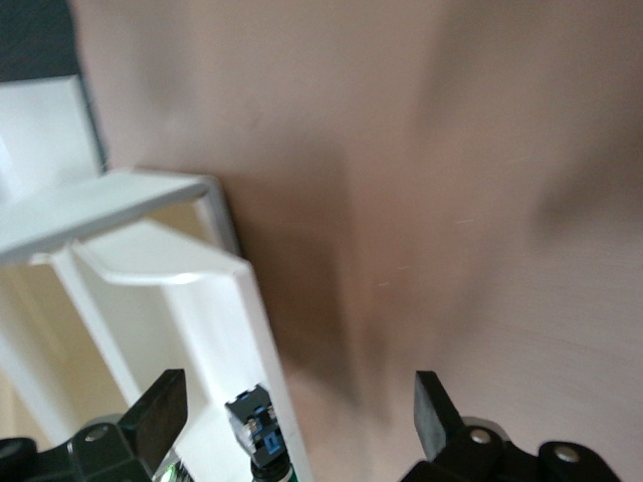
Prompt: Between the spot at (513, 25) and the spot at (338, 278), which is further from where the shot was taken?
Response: spot at (338, 278)

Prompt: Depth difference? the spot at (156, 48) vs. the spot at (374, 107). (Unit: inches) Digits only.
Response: 7.3

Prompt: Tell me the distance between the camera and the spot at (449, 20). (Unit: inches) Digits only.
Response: 6.7

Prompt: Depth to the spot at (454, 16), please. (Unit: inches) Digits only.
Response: 6.6

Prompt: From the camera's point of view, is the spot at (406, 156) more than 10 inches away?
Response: no

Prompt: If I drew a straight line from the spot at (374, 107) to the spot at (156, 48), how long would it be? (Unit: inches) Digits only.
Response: 12.0

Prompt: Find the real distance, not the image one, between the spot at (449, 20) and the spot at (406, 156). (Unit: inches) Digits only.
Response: 2.7

